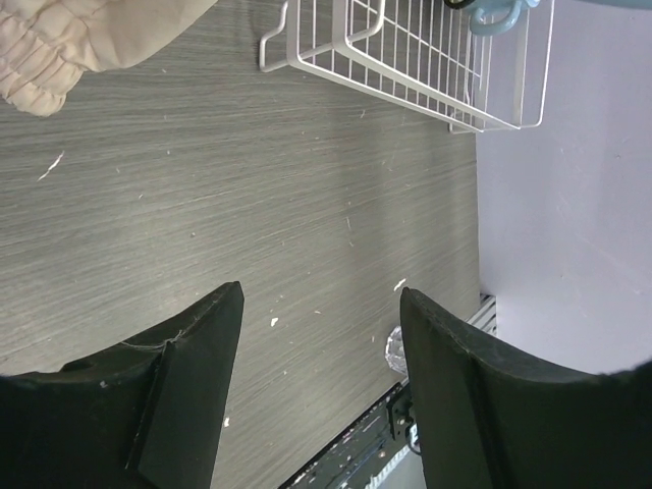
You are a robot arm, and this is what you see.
Does the camera see the spot at 291,208 from a shorter distance than the spot at 88,288?

no

Does the camera see the spot at 152,67 from a shorter distance than the spot at 243,423?

yes

Does the camera see the spot at 79,32 from a shorter distance than the spot at 326,123?

yes

What's the depth of the spot at 296,21 in this frame?

34.1 centimeters

